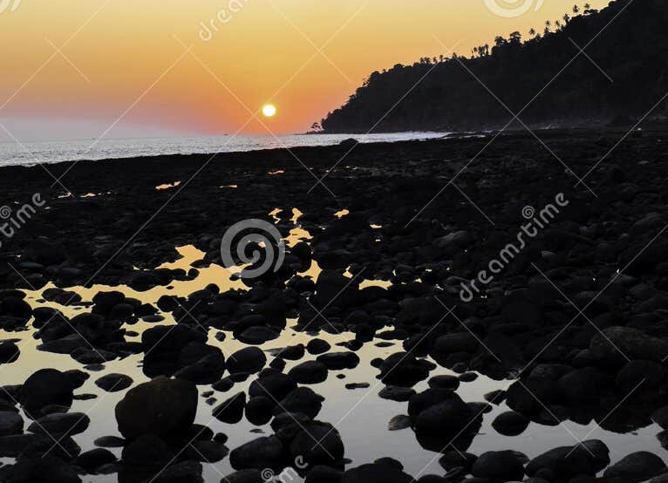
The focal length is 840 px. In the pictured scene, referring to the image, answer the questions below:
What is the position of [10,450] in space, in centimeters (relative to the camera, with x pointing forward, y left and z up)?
(722, 260, -166)

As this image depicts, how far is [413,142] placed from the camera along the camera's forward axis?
74796 millimetres

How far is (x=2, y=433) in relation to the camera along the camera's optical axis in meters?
7.57

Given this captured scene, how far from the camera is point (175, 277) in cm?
1472

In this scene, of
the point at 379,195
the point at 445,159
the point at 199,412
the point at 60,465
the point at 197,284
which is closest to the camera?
the point at 60,465

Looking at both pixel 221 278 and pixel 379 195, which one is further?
pixel 379 195

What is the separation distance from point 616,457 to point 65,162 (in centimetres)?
5040

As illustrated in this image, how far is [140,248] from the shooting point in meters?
18.0

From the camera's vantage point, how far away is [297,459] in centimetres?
680

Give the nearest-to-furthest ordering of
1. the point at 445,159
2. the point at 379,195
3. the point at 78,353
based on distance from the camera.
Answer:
the point at 78,353 < the point at 379,195 < the point at 445,159

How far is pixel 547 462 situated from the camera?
6298 millimetres

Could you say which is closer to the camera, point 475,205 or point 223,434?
point 223,434

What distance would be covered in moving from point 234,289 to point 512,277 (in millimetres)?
4323

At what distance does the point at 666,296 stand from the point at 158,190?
2417 centimetres

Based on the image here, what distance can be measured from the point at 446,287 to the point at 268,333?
9.82 ft

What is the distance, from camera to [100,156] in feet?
233

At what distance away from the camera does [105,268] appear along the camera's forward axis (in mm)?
15698

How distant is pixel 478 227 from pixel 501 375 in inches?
349

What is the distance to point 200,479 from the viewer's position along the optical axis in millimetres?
6596

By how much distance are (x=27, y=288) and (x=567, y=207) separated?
34.5ft

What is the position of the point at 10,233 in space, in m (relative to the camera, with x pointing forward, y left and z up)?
(20.80, 7.75, 0.26)

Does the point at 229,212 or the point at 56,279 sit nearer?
the point at 56,279

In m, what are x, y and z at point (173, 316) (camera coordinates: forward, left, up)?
(11.93, 2.20, -0.99)
